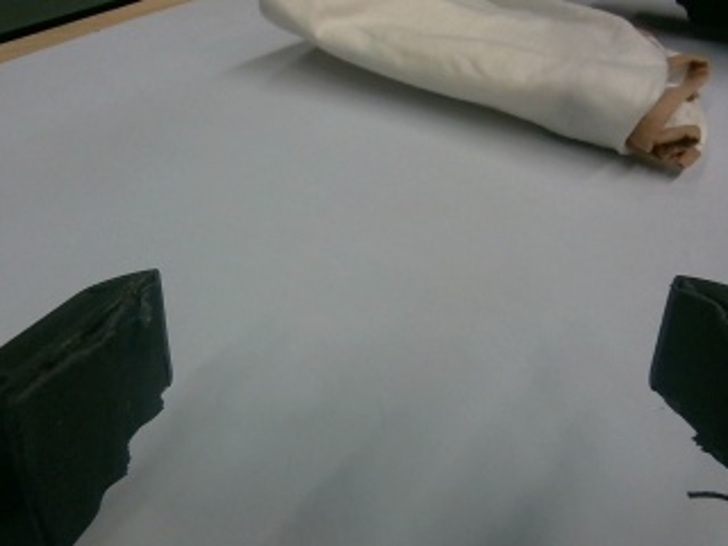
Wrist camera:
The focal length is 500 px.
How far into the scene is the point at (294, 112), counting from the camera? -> Maybe 256 millimeters.
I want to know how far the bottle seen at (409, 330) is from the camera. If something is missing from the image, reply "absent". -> absent
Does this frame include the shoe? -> no
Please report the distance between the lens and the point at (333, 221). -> About 194 millimeters.
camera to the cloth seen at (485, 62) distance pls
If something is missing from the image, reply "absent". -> Approximately 233 millimeters.
